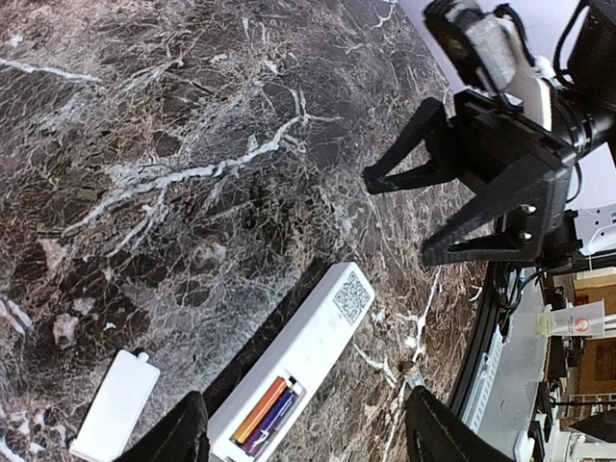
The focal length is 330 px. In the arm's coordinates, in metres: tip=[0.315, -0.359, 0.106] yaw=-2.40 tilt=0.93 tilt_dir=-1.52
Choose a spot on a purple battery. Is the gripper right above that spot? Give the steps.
Purple battery: at (274, 418)
Where the gripper would land: (197, 367)
Error right in the image ≈ 0.036 m
Error up in the image ≈ -0.029 m
Image right, in the arm's axes = (cos(yaw), sin(yaw)) = (cos(-2.40), sin(-2.40)) = (-0.737, -0.675)
Image up, in the arm's axes = (-sin(yaw), cos(yaw)) = (0.675, -0.737)
Move = error right × image right + error up × image up = 0.036 × (-0.737, -0.675) + (-0.029) × (0.675, -0.737) = (-0.046, -0.003) m
New position = tip + move = (0.315, -0.359) + (-0.046, -0.003) = (0.269, -0.362) m
Distance to move = √((-0.046)² + (-0.003)²) = 0.046 m
Lined up (within 0.02 m)? 0.046 ≥ 0.02, so no
